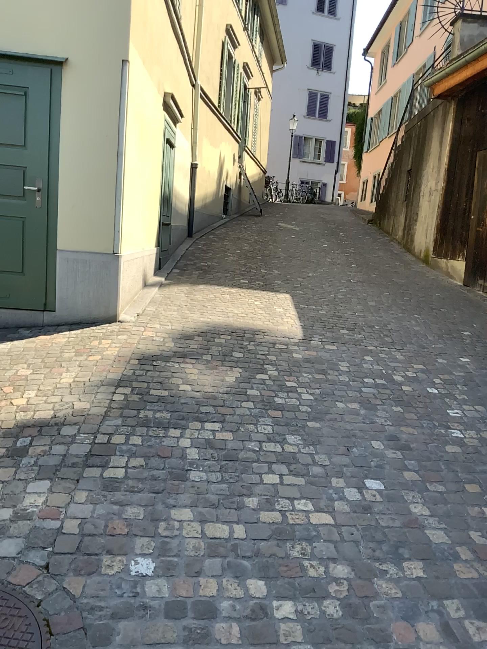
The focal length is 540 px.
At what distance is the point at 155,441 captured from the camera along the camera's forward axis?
9.77 ft

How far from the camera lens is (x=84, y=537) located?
7.21ft

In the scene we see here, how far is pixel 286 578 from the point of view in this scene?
210 cm

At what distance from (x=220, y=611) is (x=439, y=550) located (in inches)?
40.3

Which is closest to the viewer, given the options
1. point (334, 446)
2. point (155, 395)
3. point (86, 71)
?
point (334, 446)

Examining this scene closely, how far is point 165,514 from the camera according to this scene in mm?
2387

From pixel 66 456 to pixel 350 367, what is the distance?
2.48 meters

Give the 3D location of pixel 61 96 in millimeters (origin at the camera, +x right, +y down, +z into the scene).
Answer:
(-1546, -1905, 4547)

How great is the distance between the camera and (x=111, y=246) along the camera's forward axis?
4844mm

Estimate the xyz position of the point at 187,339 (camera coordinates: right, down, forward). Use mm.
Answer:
(-490, 148, 4660)

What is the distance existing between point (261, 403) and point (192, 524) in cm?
136

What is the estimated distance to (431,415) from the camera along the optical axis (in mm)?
3697

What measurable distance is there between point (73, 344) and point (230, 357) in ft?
4.18

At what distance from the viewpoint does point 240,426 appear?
3.26 m

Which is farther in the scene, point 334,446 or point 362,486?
point 334,446

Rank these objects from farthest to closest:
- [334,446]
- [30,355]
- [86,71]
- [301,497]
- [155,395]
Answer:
[86,71]
[30,355]
[155,395]
[334,446]
[301,497]

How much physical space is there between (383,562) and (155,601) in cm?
94

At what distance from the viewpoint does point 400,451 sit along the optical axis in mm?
3162

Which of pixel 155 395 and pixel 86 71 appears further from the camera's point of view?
pixel 86 71

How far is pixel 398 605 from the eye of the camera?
2020 millimetres

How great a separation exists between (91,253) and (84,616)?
138 inches

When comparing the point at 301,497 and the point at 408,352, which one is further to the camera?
the point at 408,352

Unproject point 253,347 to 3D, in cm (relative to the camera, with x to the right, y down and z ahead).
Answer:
(8, 21, 467)
